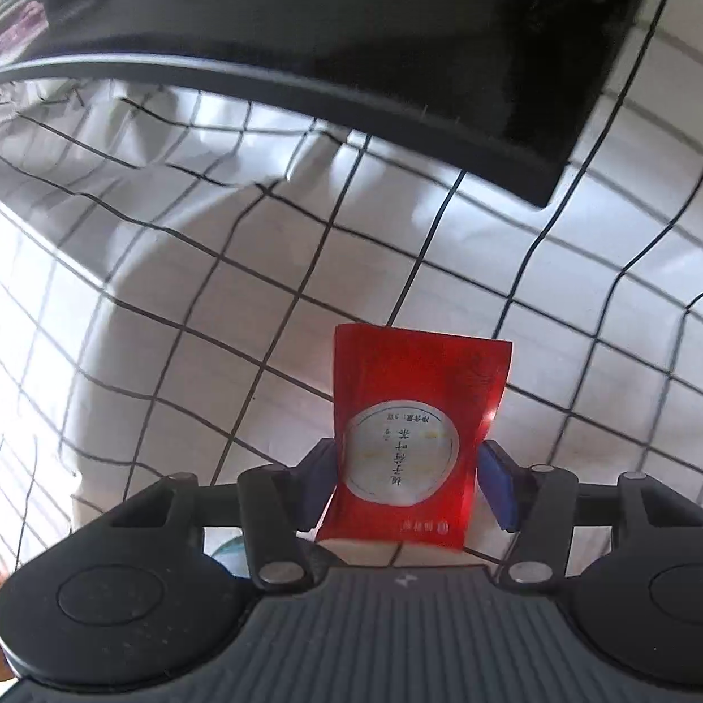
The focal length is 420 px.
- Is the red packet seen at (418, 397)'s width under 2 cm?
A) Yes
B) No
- B) No
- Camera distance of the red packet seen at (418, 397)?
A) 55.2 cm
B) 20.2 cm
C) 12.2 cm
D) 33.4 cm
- C) 12.2 cm
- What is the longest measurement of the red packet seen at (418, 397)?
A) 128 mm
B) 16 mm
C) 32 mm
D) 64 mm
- D) 64 mm
